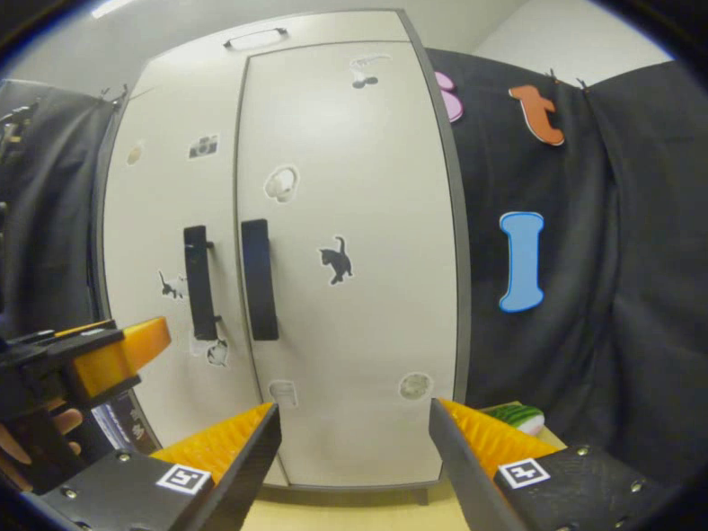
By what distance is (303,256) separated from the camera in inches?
12.25

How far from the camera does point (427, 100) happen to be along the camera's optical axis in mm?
291

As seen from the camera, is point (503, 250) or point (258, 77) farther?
point (503, 250)

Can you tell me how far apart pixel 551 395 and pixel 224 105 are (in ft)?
3.472

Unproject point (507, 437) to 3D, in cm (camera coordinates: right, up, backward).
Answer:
(6.4, -7.9, -8.5)

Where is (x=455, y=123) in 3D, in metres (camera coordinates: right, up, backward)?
(0.257, 0.418, -0.621)

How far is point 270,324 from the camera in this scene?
0.284 meters

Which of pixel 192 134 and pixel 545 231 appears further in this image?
pixel 545 231

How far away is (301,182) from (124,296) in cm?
30.9

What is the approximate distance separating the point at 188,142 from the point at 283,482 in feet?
1.938

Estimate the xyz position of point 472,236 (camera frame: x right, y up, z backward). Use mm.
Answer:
(276, 80, -631)

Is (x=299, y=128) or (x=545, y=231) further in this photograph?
(x=545, y=231)

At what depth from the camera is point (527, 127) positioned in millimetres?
598

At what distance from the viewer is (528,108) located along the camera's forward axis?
1.947 feet

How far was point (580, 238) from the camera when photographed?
1.937 ft

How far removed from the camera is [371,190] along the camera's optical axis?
303 millimetres

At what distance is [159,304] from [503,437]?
15.44 inches

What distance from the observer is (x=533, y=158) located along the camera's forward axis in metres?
0.603

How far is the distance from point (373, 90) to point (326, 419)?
18.76 inches

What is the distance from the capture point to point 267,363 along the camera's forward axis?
12.54 inches

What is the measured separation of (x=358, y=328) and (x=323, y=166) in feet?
0.687
